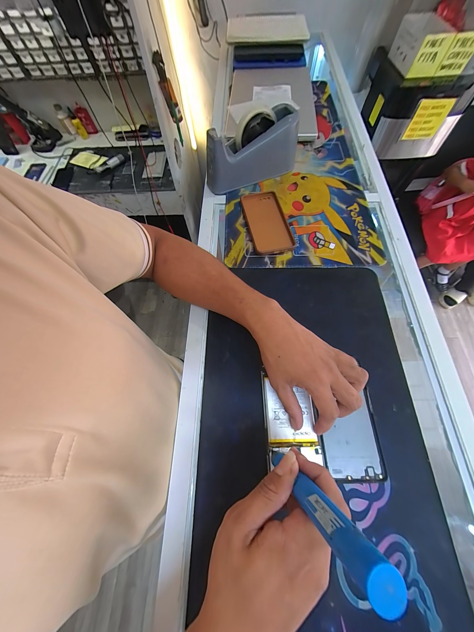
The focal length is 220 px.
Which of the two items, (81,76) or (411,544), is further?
(81,76)

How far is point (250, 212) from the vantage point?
0.453m

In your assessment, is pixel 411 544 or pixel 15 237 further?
pixel 411 544

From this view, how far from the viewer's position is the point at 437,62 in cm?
67.2

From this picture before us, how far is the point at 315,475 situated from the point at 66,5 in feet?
3.409

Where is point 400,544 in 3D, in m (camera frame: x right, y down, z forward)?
(0.185, 0.256, 0.246)

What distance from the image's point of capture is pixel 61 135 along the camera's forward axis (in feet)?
3.116

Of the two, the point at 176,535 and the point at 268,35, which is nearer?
the point at 176,535

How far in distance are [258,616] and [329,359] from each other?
0.691ft

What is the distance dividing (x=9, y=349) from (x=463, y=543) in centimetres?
52.7

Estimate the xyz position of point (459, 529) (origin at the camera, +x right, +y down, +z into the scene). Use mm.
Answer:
(286, 272, 279)

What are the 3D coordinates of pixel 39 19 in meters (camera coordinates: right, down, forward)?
(-0.565, -0.854, 0.609)

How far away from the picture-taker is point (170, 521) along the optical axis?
263mm

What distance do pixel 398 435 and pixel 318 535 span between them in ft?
0.683

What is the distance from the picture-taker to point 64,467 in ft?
0.511

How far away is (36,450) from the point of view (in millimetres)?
142

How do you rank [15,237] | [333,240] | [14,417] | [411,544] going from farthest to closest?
[333,240]
[411,544]
[15,237]
[14,417]

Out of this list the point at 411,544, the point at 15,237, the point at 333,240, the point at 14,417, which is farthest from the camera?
the point at 333,240

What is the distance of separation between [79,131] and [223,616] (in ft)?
4.838

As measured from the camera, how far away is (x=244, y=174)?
0.469 m

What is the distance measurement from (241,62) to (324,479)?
0.973 meters

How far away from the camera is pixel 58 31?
2.076ft

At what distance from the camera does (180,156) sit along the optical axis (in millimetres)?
859
